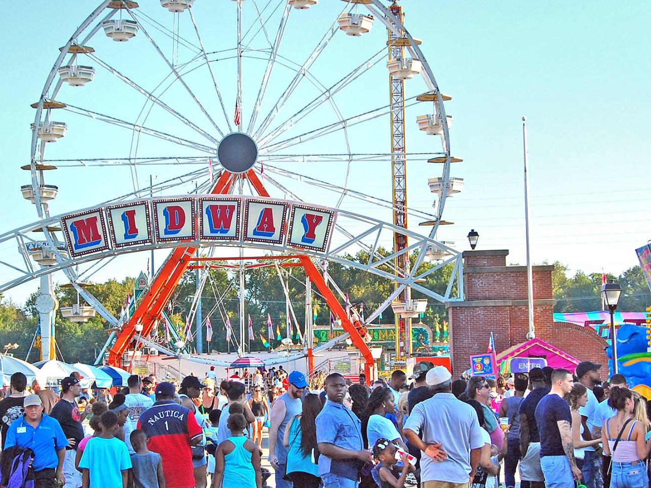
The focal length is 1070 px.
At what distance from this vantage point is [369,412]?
10152 millimetres

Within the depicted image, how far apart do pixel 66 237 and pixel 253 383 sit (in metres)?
18.8

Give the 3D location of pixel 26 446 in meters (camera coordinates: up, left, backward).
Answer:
(-2.01, 2.97, -10.37)

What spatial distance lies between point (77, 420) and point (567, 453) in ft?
19.9

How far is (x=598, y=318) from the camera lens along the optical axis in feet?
129

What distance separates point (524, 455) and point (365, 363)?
2300 centimetres

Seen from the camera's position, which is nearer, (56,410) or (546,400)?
(546,400)

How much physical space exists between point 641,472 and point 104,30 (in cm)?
2355

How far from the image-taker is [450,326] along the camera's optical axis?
2871 cm

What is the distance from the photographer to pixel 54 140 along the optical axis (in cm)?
2992

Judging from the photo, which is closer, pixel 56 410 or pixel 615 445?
pixel 615 445

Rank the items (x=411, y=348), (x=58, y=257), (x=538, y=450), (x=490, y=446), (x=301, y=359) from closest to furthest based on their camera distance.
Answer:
1. (x=490, y=446)
2. (x=538, y=450)
3. (x=58, y=257)
4. (x=411, y=348)
5. (x=301, y=359)

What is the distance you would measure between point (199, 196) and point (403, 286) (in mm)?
7608

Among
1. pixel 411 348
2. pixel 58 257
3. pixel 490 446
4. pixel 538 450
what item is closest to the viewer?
pixel 490 446

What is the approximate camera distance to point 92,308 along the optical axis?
33696mm

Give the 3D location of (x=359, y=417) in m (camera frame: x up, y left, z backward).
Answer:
(-1.71, -0.33, -10.50)

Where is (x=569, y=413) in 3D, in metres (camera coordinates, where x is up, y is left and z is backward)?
(-1.55, -2.22, -9.86)

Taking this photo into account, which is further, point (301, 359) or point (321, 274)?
point (301, 359)

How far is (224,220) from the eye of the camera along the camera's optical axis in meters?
26.3

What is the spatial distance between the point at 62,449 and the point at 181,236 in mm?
15784

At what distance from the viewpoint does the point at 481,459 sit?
28.1ft

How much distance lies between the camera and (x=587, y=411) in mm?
10849

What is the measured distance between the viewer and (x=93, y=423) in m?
9.76
